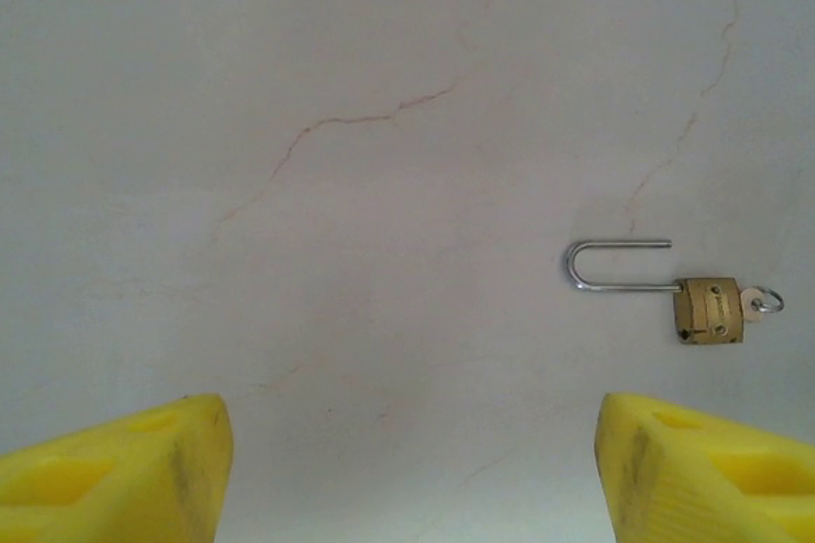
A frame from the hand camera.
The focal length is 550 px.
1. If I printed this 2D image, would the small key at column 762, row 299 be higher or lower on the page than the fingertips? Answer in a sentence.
The small key at column 762, row 299 is higher in the 2D image.
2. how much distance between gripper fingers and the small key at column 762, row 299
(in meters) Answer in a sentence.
The small key at column 762, row 299 is located 0.235 m from the end effector's fingertips.
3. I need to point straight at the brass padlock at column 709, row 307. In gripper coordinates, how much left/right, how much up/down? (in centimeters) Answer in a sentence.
It's 13.3 cm to the right and 7.0 cm down in the gripper's frame.
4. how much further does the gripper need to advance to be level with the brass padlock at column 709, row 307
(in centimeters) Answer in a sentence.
Only counting the approach direction, the brass padlock at column 709, row 307 is forward of the fingertip plane by 13.5 cm.
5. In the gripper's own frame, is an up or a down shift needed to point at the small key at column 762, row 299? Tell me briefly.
The gripper should go down.
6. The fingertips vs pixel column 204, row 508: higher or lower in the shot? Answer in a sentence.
In the shot, the fingertips appear higher than pixel column 204, row 508.
